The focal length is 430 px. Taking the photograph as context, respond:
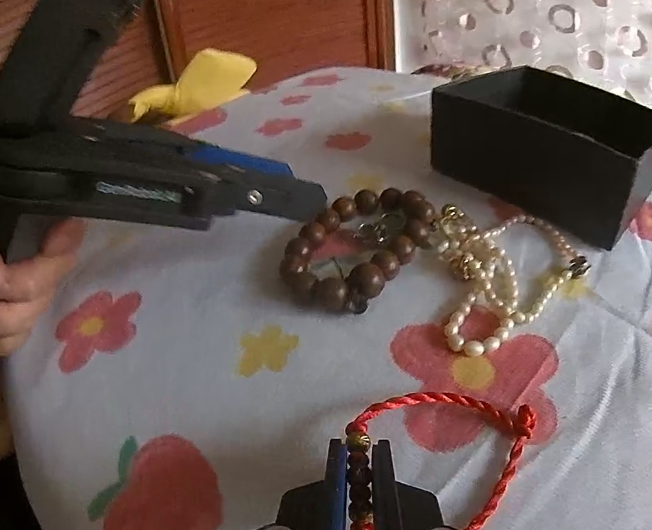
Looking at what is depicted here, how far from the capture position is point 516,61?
1.814m

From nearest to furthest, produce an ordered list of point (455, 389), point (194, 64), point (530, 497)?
point (530, 497), point (455, 389), point (194, 64)

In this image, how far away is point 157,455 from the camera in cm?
13.7

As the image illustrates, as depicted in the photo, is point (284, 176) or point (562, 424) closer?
point (562, 424)

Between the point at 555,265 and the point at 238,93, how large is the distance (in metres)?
0.703

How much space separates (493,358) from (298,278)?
0.289ft

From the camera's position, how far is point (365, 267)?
0.179 meters

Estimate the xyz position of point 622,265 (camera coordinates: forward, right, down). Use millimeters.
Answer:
(186, 154, -7)

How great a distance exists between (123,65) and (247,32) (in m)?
0.320

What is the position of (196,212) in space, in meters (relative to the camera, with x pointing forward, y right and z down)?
(0.137, -0.042, -0.018)

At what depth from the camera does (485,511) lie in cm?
10.5

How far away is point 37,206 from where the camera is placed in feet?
0.388

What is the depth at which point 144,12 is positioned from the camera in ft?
2.436

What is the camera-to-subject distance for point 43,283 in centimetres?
16.0

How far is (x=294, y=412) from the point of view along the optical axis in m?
0.145

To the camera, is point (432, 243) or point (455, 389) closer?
point (455, 389)

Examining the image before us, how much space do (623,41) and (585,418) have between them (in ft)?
6.746

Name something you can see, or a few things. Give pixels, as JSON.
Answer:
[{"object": "red cord bracelet", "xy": [458, 408]}, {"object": "pearl necklace", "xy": [493, 290]}, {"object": "brown wooden bead bracelet", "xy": [340, 276]}]
